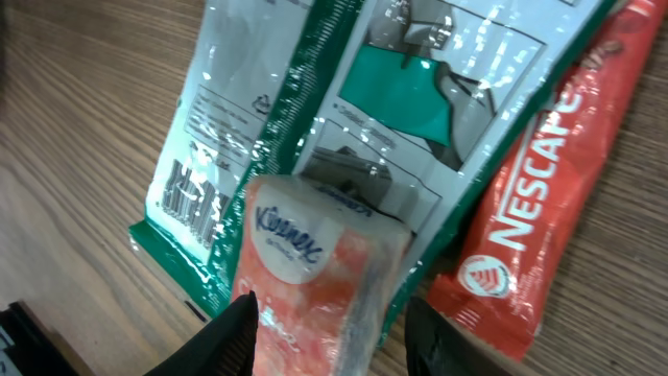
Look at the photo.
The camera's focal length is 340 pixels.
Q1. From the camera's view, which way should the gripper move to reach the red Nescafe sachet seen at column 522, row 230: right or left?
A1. right

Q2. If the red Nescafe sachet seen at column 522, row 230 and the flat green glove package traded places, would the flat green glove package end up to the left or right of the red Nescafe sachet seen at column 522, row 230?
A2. right

